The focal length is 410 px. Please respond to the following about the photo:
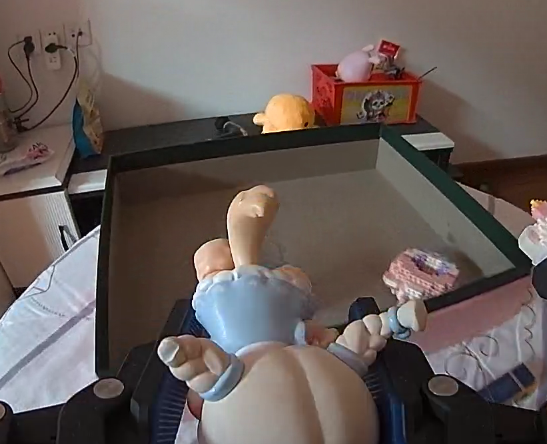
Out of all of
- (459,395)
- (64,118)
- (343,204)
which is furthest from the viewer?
(64,118)

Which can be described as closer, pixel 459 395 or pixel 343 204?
pixel 459 395

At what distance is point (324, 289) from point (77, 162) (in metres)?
1.046

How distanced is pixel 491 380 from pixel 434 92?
1.558 meters

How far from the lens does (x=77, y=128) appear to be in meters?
1.084

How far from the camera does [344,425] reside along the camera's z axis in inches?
2.72

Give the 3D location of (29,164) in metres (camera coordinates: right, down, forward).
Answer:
(-0.688, -0.157, 1.005)

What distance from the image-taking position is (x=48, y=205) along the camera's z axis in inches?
38.87

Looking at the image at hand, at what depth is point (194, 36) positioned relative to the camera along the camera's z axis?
120.8 cm

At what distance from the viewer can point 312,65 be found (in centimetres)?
136.5

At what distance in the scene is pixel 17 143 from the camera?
3.639 feet

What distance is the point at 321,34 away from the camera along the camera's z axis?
1.306 m

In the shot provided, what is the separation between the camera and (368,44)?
1.366 metres

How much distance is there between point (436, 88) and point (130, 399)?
1.727 metres

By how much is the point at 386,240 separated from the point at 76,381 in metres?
0.267

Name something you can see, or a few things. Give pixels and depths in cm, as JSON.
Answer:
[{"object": "doll", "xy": [274, 365], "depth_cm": 7.8}]

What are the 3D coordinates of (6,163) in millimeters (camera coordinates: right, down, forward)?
(-788, -164, 1017)

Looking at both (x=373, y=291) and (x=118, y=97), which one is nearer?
(x=373, y=291)
